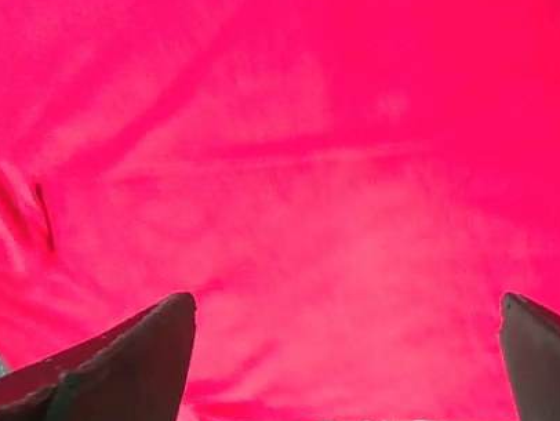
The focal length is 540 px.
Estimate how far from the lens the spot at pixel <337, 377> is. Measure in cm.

33

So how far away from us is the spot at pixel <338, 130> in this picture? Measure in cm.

25

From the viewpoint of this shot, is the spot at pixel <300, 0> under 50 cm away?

yes

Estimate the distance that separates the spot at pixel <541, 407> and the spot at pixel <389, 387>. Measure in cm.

21

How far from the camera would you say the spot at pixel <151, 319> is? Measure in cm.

12

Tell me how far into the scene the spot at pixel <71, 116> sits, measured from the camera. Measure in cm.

33

